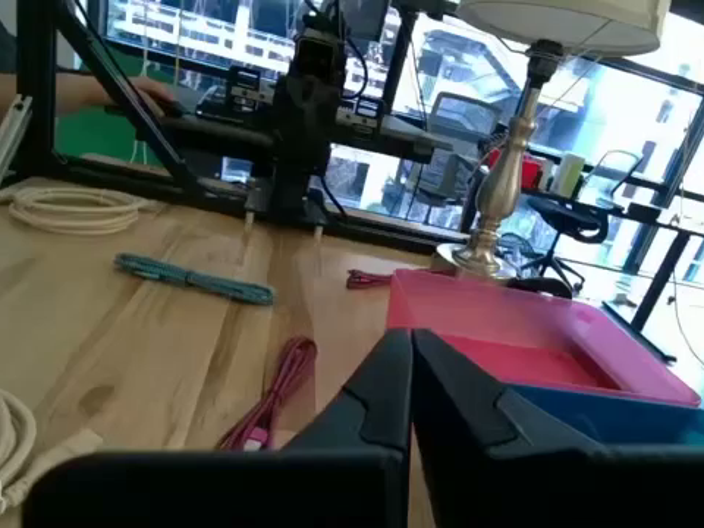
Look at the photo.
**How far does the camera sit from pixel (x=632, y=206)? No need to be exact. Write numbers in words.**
Two hundred forty-four centimetres

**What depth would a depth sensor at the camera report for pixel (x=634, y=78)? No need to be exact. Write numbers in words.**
Three hundred forty-one centimetres

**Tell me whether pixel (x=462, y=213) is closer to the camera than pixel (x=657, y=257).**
Yes

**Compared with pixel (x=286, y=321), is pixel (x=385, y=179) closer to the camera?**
No

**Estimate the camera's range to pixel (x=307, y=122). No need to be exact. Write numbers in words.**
Fifty-five centimetres

